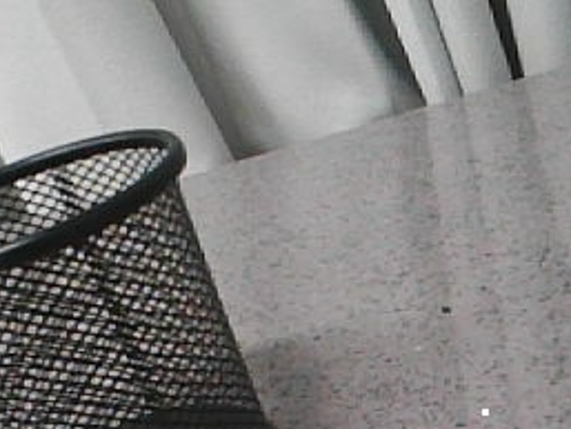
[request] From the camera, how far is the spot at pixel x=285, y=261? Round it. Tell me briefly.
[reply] Approximately 0.46m.
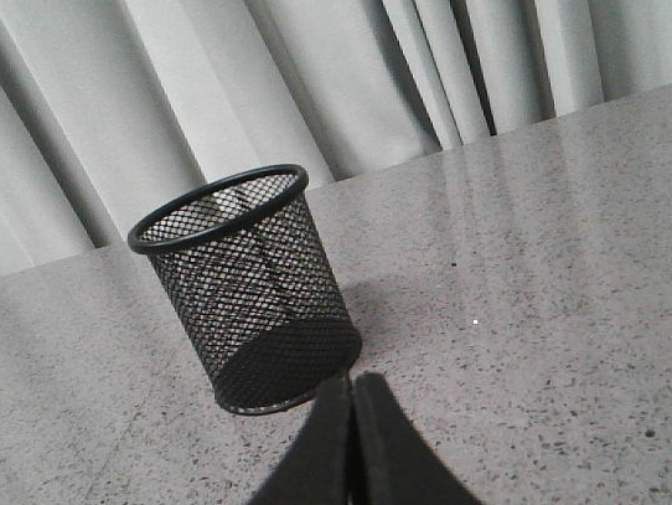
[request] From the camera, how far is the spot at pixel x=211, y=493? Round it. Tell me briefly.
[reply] Approximately 0.25m.
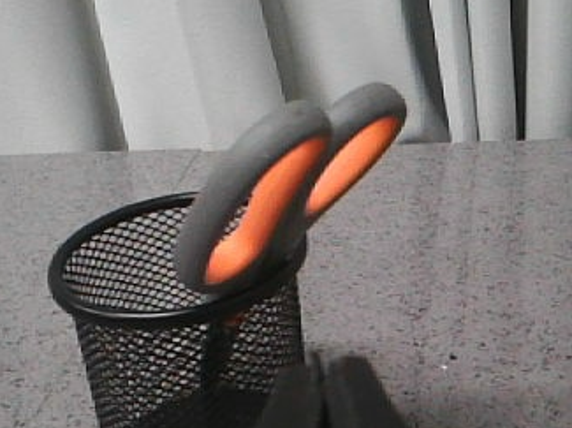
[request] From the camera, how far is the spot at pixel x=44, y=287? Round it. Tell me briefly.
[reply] Approximately 0.48m.
